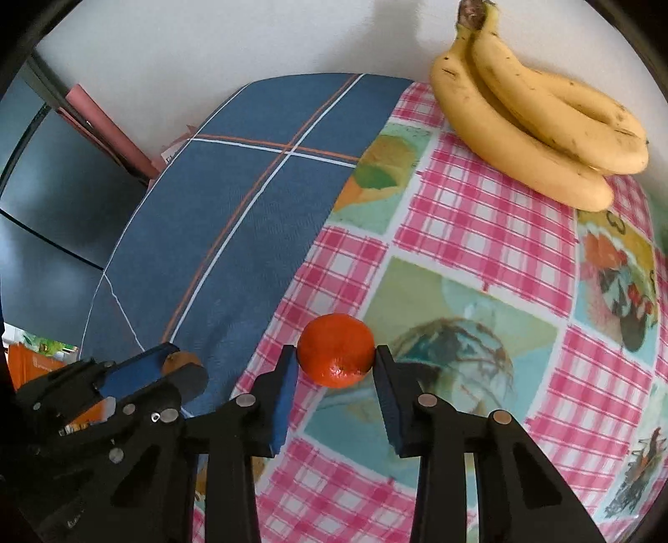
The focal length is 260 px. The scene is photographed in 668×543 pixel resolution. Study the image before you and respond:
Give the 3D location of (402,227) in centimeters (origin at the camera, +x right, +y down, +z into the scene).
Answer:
(4.3, -3.7, 15.3)

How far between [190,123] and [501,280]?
0.598 m

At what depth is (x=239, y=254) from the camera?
0.175 metres

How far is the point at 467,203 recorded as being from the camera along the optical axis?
0.147 m

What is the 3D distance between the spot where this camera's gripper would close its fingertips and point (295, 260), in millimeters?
69

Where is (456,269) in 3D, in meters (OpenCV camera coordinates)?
(0.072, -0.010, 0.136)

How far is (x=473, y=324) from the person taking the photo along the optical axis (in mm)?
125

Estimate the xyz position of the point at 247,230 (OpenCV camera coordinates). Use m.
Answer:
(-0.063, -0.042, 0.179)

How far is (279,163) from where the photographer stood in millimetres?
193

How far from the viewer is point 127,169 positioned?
638 millimetres

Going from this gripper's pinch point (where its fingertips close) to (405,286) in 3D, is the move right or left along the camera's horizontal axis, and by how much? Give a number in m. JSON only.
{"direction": "right", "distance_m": 0.040}

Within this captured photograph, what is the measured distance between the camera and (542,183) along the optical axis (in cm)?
11.9

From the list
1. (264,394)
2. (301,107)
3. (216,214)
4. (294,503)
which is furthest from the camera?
(301,107)

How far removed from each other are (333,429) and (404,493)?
5.8 centimetres

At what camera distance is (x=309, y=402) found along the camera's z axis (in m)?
0.135

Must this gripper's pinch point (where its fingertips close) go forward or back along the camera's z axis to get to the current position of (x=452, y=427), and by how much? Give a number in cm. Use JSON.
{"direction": "back", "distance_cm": 6.7}

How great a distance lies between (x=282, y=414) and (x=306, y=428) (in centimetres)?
6.3

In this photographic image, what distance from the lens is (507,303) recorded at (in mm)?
122

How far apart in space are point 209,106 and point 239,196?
1.084 feet

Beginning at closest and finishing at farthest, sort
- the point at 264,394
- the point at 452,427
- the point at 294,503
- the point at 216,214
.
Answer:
the point at 452,427, the point at 264,394, the point at 294,503, the point at 216,214

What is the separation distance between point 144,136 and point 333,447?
85.4cm

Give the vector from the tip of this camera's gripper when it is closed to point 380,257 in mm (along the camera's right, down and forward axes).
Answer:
(27, -54, 21)

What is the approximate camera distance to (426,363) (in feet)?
0.413

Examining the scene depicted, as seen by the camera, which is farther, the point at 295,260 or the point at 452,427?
the point at 295,260

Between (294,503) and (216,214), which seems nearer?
(294,503)

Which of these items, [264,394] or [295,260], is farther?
[295,260]

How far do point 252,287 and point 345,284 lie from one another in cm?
6.2
